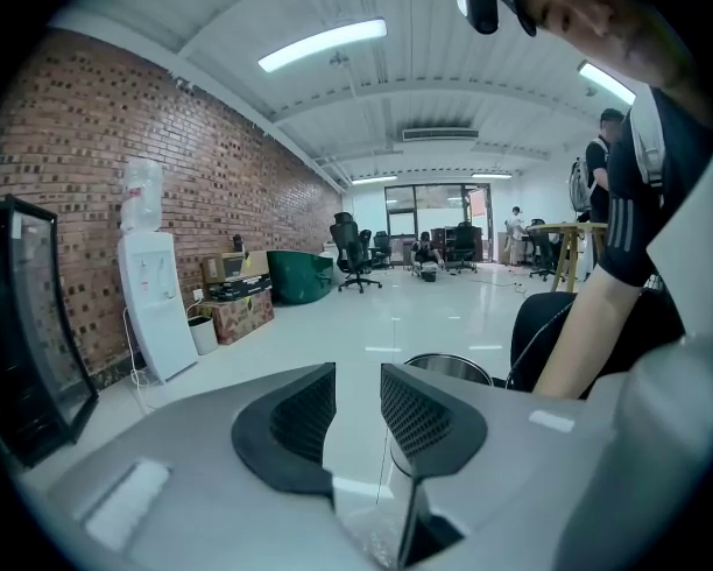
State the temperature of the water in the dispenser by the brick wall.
I can't tell the water's temperature from the photo.
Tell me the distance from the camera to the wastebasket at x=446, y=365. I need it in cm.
I'd estimate 47cm.
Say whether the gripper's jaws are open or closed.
Slightly open
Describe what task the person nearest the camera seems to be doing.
Unclear; reaching down beside the gripper
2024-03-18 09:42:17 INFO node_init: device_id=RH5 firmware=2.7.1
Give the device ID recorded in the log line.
RH5
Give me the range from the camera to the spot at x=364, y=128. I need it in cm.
238cm or so.
